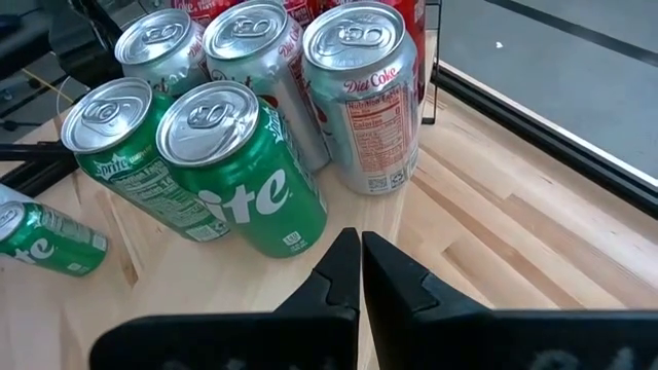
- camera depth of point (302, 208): 8.1 inches
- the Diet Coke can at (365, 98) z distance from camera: 6.6 inches
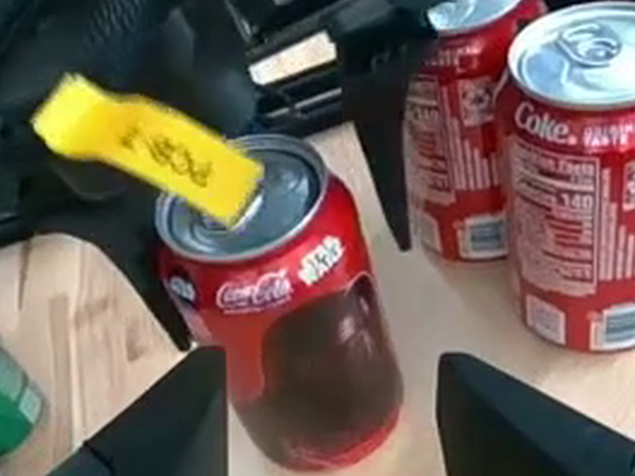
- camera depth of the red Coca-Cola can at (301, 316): 9.2 inches
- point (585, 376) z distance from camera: 12.1 inches
